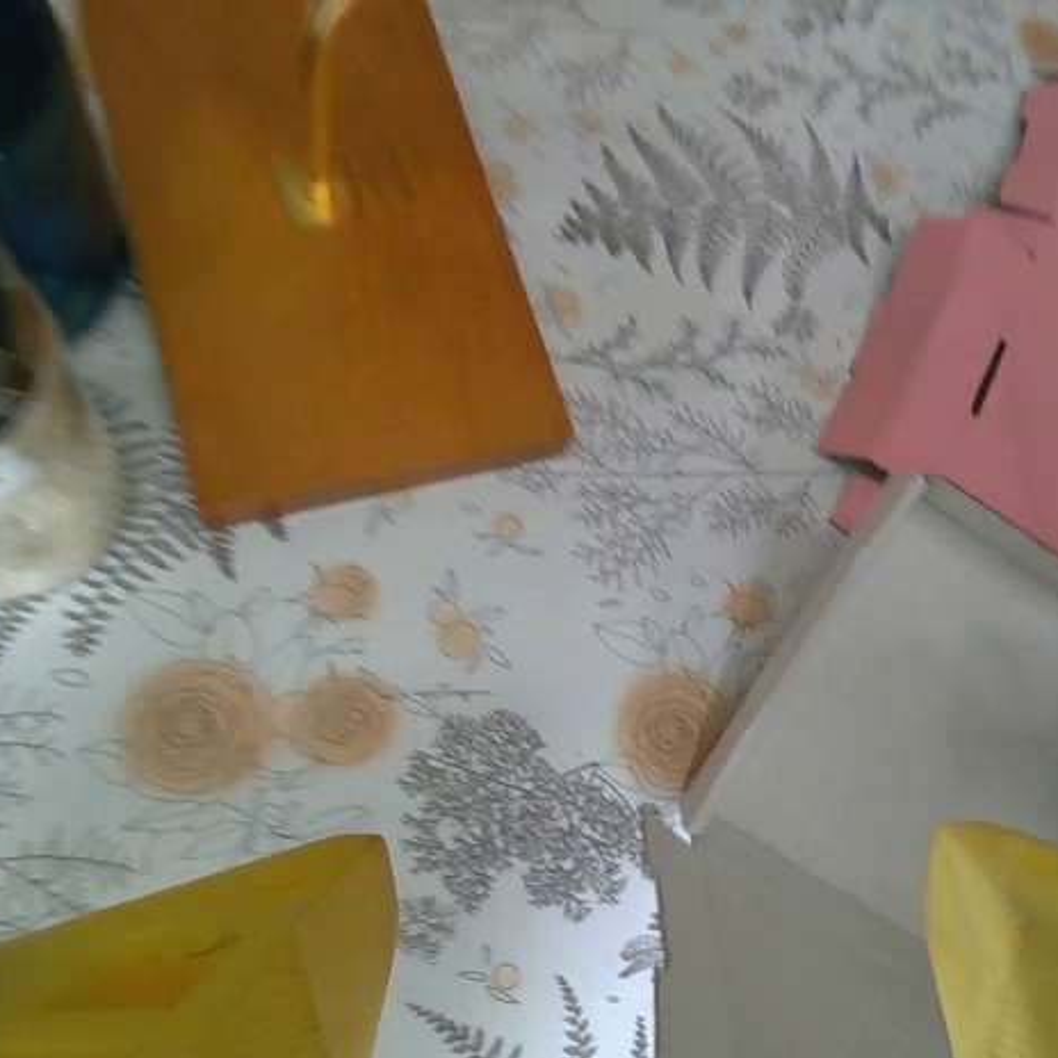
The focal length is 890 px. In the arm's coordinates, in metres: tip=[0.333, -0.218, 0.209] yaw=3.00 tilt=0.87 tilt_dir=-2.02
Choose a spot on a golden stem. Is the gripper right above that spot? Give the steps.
Golden stem: at (320, 188)
Spot straight below the gripper: (446, 882)
Error right in the picture ≈ -0.059 m
Error up in the picture ≈ 0.219 m
Picture right, in the arm's axes = (cos(yaw), sin(yaw)) = (cos(3.00), sin(3.00)) = (-0.990, 0.141)
Picture up, in the arm's axes = (-sin(yaw), cos(yaw)) = (-0.141, -0.990)
Move = error right · picture right + error up · picture up = -0.059 · (-0.990, 0.141) + 0.219 · (-0.141, -0.990) = (0.028, -0.225) m
New position = tip + move = (0.333, -0.218) + (0.028, -0.225) = (0.361, -0.443) m
Distance to move = √(0.028² + (-0.225)²) = 0.227 m
Lined up (within 0.02 m)? 0.227 ≥ 0.02, so no
